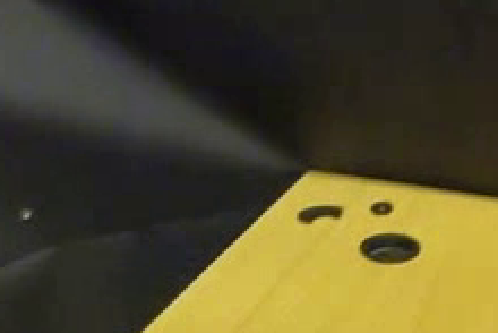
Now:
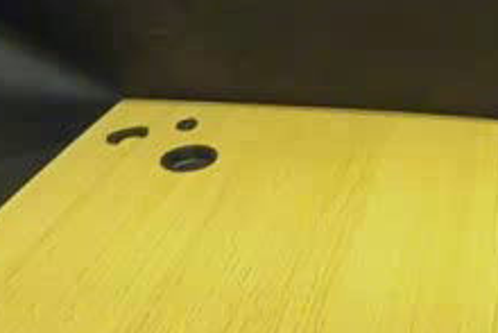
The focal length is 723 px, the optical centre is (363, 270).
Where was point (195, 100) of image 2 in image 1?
[385, 180]
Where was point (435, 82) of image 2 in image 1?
out of view
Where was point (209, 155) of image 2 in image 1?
[410, 245]
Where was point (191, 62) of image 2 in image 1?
[385, 139]
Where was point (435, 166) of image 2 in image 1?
out of view
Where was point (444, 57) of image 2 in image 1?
out of view
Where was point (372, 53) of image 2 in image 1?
out of view
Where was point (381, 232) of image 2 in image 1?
out of view
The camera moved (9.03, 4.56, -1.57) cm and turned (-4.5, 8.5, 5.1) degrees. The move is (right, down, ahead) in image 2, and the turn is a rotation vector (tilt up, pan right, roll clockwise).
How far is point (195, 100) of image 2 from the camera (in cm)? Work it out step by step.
Same point in image 1: (385, 180)
Lens distortion: too large to triangulate
Estimated depth ~ 72.9 cm
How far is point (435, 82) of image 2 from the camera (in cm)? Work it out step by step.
Same point in image 1: out of view, so can't triangulate
Estimated depth ~ 65.8 cm
